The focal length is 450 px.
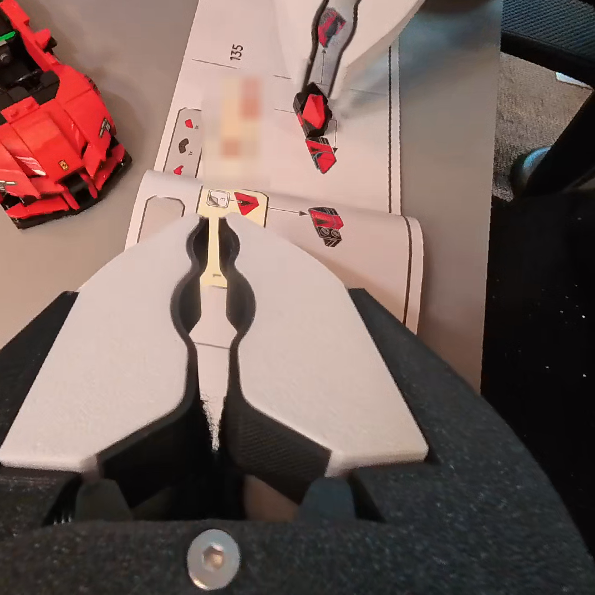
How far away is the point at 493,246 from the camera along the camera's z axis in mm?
275

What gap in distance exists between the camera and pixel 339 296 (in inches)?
3.86

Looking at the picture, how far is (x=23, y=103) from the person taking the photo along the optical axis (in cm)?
17.7

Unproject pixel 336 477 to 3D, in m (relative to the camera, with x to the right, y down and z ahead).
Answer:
(0.004, 0.024, 0.066)

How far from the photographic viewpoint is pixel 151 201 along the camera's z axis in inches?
7.22

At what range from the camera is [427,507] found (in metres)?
0.066

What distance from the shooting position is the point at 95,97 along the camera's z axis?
0.186 meters

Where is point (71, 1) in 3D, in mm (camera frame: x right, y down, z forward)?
(-134, -178, 228)

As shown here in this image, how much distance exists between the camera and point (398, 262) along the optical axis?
204 mm

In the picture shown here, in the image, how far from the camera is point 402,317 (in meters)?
0.200

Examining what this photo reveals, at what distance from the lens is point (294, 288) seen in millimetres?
98
